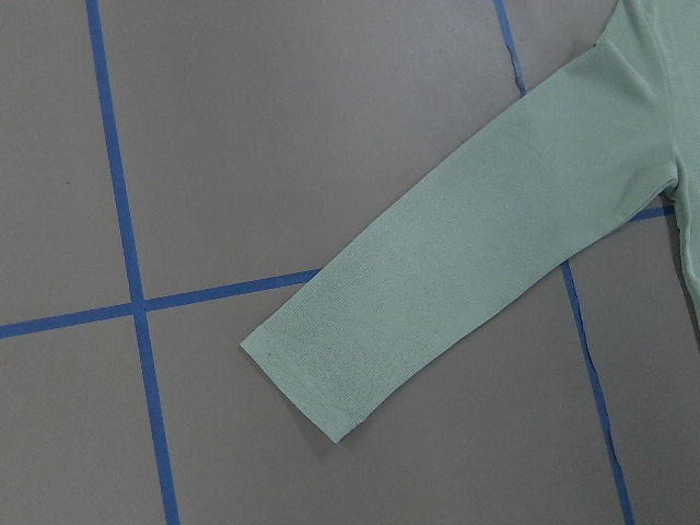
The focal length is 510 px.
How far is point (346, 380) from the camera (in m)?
0.442
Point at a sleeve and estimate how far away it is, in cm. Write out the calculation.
Position in the image: (564, 166)
Edge pixels: (433, 169), (533, 282)
Size in the image = √((533 - 433)² + (282 - 169)²) = 151 px
Actual size ≈ 14.7 cm
Depth = focal length × actual size / size in the image = 510 × 14.7 / 151 = 49.6 cm
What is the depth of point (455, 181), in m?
0.495
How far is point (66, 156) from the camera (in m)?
0.427
